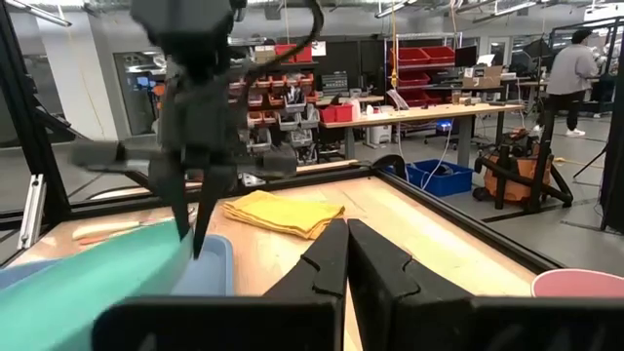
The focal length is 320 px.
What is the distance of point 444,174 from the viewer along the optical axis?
2.546 meters

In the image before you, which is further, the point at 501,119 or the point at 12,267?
the point at 501,119

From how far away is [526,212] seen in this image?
85.88 inches

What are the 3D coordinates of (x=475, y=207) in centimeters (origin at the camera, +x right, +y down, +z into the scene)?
(118.8, 22.0, 230.4)

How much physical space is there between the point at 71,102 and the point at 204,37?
5069 mm

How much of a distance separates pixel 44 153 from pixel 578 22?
18.768 ft

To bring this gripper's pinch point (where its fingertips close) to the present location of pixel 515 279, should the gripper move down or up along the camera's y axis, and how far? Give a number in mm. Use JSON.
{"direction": "down", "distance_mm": 103}

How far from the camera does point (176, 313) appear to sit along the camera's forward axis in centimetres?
3.4

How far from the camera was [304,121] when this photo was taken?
2.090 metres

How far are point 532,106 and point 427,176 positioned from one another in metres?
2.663

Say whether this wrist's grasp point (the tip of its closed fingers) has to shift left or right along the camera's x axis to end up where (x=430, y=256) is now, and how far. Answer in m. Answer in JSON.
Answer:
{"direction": "right", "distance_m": 0.148}

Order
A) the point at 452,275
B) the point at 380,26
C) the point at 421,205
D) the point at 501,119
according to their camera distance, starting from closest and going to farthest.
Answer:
the point at 452,275 < the point at 421,205 < the point at 501,119 < the point at 380,26

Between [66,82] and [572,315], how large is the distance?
5.303 meters

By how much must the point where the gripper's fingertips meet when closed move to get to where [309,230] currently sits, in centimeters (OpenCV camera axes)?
(-1.7, 6.6, 38.9)

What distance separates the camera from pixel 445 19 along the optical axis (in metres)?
4.403

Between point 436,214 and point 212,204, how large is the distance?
411 mm

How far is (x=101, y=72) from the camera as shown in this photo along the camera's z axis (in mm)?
4148

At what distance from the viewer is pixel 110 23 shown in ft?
13.629

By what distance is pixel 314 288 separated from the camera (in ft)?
0.198

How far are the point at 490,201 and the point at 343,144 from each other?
1.247m

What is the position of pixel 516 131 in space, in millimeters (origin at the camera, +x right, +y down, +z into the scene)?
(1547, -351, 2386)

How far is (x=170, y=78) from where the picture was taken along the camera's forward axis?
0.871ft

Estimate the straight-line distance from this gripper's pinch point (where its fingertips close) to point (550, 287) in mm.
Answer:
186

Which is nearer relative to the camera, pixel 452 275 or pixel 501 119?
pixel 452 275

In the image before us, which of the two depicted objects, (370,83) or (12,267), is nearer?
(12,267)

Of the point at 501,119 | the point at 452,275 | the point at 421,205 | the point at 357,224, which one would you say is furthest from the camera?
the point at 501,119

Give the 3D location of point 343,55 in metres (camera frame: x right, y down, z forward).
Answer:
(0.361, -1.455, 3.748)
